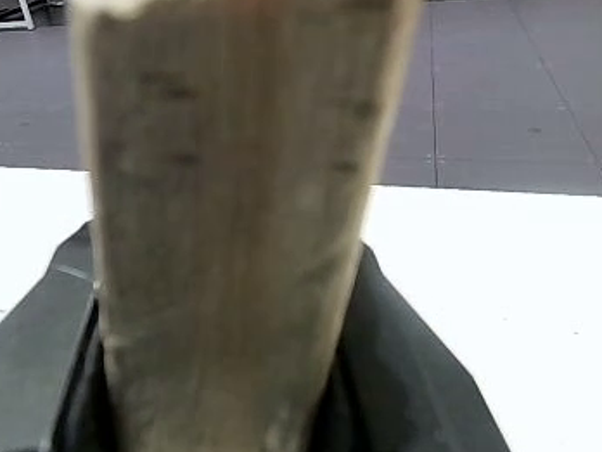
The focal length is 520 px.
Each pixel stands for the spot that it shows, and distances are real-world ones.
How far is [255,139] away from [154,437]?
3.8 cm

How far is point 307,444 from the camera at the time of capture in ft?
0.222

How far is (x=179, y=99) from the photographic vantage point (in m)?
0.049

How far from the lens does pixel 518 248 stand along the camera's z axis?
35.0 cm

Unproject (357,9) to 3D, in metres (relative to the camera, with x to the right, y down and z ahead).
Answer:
(0.005, -0.020, 0.047)

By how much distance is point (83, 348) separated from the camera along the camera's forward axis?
57mm

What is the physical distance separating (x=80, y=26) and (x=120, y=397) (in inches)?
1.62

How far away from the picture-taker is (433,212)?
0.384 meters

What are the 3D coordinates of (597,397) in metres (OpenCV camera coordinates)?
(0.131, 0.076, 0.267)

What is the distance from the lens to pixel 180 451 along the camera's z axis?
0.065 m

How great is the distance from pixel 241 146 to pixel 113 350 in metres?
0.027

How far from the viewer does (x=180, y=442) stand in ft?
0.211

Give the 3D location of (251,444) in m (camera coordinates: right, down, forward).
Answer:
(-0.006, 0.026, 0.066)

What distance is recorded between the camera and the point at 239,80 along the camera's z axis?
0.049 metres

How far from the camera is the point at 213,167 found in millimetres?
53
